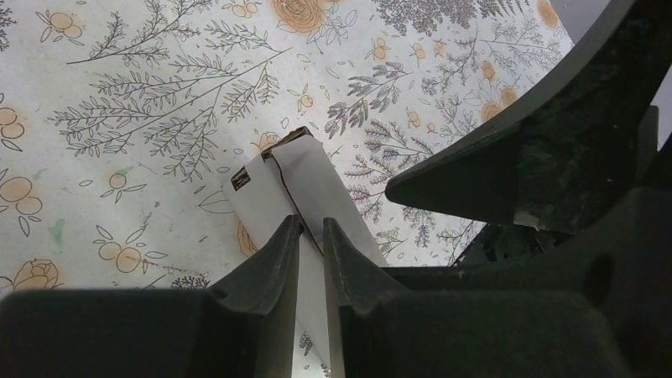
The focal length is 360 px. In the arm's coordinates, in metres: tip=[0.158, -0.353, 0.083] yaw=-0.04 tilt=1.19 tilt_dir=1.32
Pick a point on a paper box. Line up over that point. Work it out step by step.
Paper box: pixel (296, 176)
Where the gripper would land: (312, 225)
Offset right in the picture ≈ -0.009 m
Offset up in the picture ≈ 0.020 m
Picture right, in the arm's axes = (cos(yaw), sin(yaw)) = (cos(-0.04), sin(-0.04)) = (0.999, -0.040)
Picture up, in the arm's axes = (-sin(yaw), cos(yaw)) = (0.040, 0.999)
Move = offset right · picture right + offset up · picture up = -0.009 · (0.999, -0.040) + 0.020 · (0.040, 0.999) = (-0.008, 0.020) m
Target = tip + move = (0.158, -0.353) + (-0.008, 0.020) = (0.150, -0.333) m
Distance to move = √((-0.008)² + 0.020²) = 0.022 m
Lined up before the move (within 0.02 m)? 0.022 ≥ 0.02, so no
